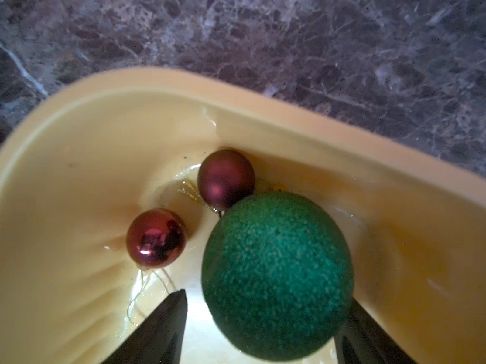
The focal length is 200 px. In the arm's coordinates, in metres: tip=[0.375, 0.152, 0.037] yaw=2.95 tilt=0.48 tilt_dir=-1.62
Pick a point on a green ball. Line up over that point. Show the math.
Green ball: at (278, 271)
Spot straight below the gripper: (257, 303)
Gap right in the picture ≈ 0.010 m
Gap up in the picture ≈ 0.024 m
Picture right, in the arm's axes = (cos(yaw), sin(yaw)) = (cos(2.95), sin(2.95)) = (-0.982, 0.190)
Picture up, in the arm's axes = (-sin(yaw), cos(yaw)) = (-0.190, -0.982)
Move = gap right × picture right + gap up × picture up = 0.010 × (-0.982, 0.190) + 0.024 × (-0.190, -0.982) = (-0.014, -0.022) m
New position = tip + move = (0.375, 0.152) + (-0.014, -0.022) = (0.361, 0.130) m
Length of the move = √((-0.014)² + (-0.022)²) = 0.026 m
Lined up to begin with (within 0.02 m)? 0.026 ≥ 0.02, so no
